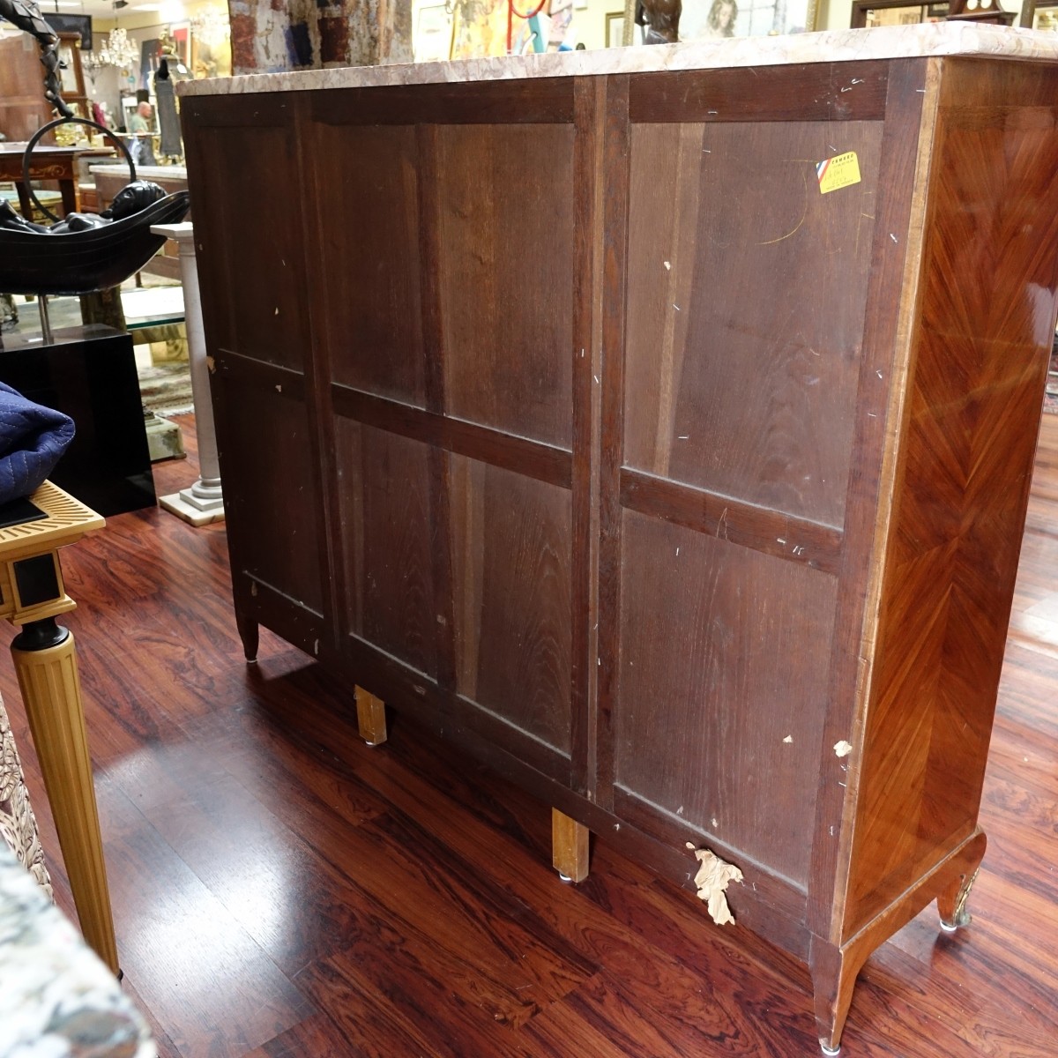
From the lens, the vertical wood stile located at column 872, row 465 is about 2.00 m away.
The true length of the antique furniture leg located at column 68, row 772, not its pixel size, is 0.48 m.
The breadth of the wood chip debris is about 0.06 m.
